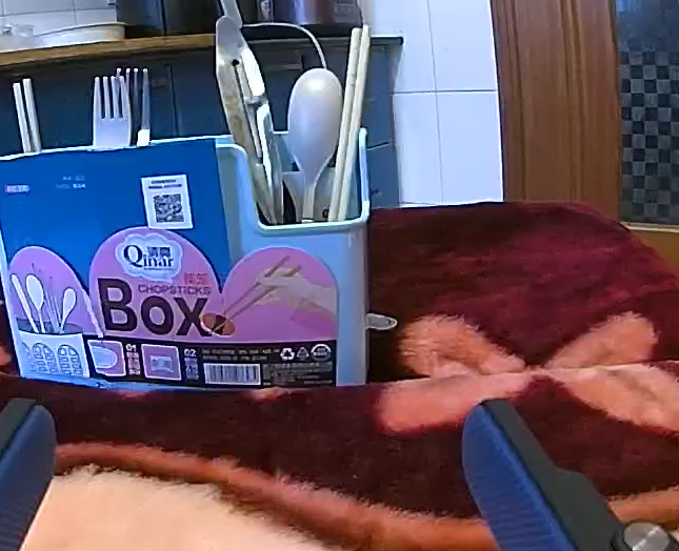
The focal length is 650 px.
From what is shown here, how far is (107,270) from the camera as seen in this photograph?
0.279m

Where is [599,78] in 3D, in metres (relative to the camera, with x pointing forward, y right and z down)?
(1.351, 0.608, -0.438)

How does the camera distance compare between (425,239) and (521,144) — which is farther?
(521,144)

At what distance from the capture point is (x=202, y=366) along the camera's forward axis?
0.964ft

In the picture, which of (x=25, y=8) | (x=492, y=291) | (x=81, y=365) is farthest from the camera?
(x=25, y=8)

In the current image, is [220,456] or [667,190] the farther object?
[667,190]

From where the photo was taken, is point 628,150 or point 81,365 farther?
point 628,150

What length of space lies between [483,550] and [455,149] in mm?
1523

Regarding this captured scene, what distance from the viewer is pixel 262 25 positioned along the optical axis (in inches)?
54.30

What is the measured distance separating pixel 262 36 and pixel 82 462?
52.49 inches

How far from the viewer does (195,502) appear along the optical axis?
213 millimetres

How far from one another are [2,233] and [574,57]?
1378 mm

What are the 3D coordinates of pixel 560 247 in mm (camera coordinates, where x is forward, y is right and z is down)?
(443, 158, -18)

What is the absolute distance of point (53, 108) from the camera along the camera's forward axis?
0.818 m

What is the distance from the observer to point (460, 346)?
34.1 cm

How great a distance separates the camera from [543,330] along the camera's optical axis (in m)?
0.340

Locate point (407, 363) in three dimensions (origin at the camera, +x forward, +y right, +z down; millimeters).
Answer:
(339, 37, 46)

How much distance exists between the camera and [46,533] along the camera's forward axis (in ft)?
0.633

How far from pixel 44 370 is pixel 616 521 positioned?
30.0 cm

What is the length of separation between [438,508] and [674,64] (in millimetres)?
1386

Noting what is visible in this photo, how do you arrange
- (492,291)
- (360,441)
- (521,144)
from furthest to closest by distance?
(521,144) → (492,291) → (360,441)

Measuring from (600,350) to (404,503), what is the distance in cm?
16.7

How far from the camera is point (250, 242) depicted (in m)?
0.275
